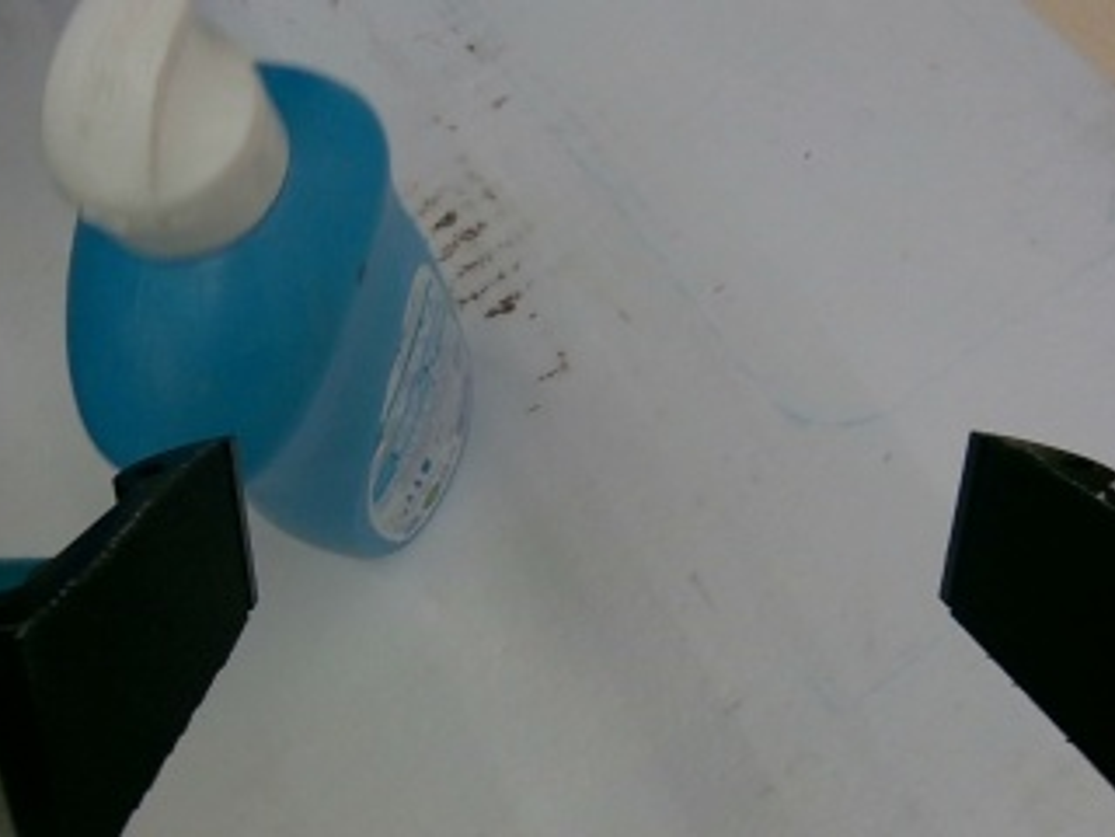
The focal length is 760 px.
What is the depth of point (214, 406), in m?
0.137
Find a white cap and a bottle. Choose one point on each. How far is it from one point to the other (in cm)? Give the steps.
White cap: at (165, 130), depth ≈ 10.2 cm
Bottle: at (263, 326), depth ≈ 13.2 cm
Difference in the image plane ≈ 2.3 cm
Depth difference = 13.2 − 10.2 = 3.0 cm
Straight-line distance = √(difference in the image plane² + depth difference²) = √(2.3² + 3.0²) = 3.8 cm
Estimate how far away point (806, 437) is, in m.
0.282
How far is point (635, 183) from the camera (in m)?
0.313
